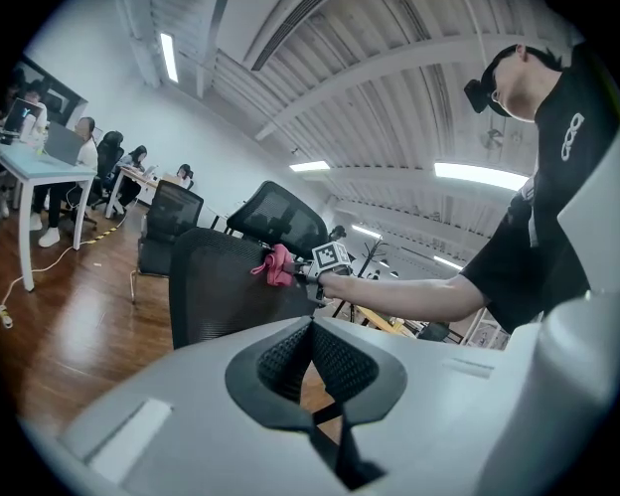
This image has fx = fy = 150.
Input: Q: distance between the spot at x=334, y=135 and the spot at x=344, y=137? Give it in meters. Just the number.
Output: 0.20
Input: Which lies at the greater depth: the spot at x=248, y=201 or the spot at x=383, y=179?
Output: spot at x=383, y=179
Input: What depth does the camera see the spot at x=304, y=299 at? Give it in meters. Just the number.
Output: 0.54
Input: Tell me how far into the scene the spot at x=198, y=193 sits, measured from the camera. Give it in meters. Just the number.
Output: 2.77
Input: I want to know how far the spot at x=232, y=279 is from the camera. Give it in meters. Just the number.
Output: 0.35
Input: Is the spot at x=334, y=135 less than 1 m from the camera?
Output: No.
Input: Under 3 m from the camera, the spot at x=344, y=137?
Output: Yes.
